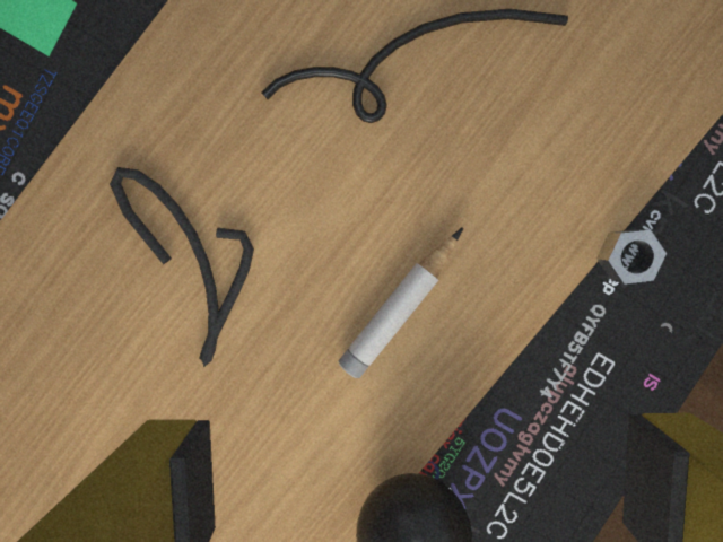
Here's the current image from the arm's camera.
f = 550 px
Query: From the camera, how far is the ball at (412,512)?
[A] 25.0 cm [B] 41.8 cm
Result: A
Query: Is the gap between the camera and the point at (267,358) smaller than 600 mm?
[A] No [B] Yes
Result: B
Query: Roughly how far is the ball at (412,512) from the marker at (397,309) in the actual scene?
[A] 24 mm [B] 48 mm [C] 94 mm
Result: C
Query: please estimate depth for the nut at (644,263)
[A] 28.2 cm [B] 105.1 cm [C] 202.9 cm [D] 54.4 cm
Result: A
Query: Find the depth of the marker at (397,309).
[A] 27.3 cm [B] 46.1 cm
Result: A
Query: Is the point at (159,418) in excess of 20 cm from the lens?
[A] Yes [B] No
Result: A
